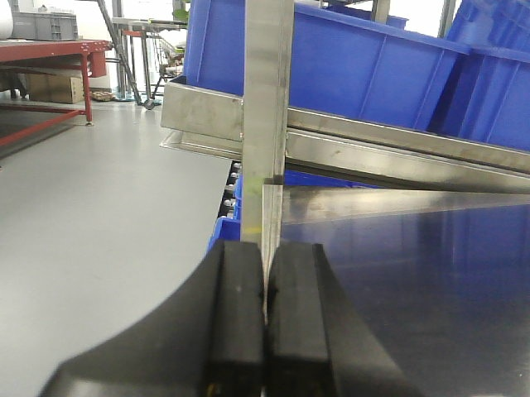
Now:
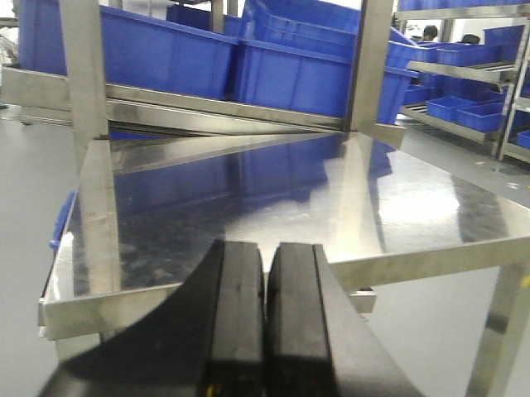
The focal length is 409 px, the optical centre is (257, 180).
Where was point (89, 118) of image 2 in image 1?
[263, 154]
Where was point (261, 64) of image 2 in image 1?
[507, 83]
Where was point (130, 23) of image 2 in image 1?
[323, 26]
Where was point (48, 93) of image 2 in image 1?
[215, 118]
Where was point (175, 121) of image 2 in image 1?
[371, 164]
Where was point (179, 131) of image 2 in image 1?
[374, 178]
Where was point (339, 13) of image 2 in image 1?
out of view
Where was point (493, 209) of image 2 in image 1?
out of view
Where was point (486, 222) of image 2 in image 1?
out of view
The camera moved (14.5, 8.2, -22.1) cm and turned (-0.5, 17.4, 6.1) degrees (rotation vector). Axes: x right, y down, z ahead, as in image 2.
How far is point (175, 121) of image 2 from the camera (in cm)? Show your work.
Match in image 1: (371, 164)
Lens distortion: small
Without the rotation = (371, 164) rotated by (0.5, -17.4, -6.1) degrees = (242, 156)
Parallax in x = 242 − 175 = 67 px
Pixels from centre = 242 − 257 = -15 px
Depth = (focal length × move right − pixels from centre × move ahead) ÷ parallax = (409 × 14.5 − (-15) × (-22.1)) ÷ 67 = (5930.5 − 331.5) ÷ 67 = 5599 ÷ 67 = 83.6 cm
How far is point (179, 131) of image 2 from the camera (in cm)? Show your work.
Match in image 1: (374, 178)
Lens distortion: small
Without the rotation = (374, 178) rotated by (0.5, -17.4, -6.1) degrees = (246, 169)
Parallax in x = 246 − 179 = 67 px
Pixels from centre = 246 − 257 = -11 px
Depth = (focal length × move right − pixels from centre × move ahead) ÷ parallax = (409 × 14.5 − (-11) × (-22.1)) ÷ 67 = (5930.5 − 243.1) ÷ 67 = 5687.4 ÷ 67 = 84.9 cm
